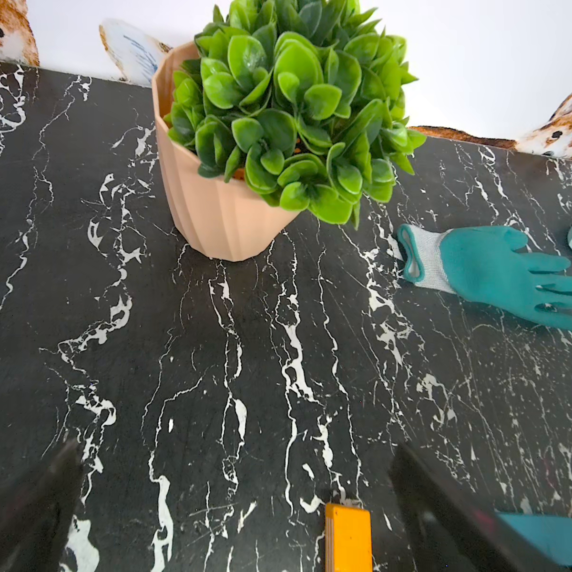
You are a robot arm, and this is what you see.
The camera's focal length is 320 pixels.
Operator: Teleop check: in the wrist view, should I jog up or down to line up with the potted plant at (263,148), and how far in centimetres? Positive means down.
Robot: -6.9
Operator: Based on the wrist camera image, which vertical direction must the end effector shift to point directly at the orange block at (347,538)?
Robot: down
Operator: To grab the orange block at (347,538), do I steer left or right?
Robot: right
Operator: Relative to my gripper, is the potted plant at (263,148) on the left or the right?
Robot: right
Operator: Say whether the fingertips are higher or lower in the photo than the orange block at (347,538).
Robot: Higher.
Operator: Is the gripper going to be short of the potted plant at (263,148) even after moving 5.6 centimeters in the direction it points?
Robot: Yes.
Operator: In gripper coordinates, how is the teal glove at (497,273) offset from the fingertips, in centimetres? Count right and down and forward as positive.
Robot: [26.8, 5.7, 23.8]
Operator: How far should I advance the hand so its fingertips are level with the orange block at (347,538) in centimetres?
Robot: 5.9
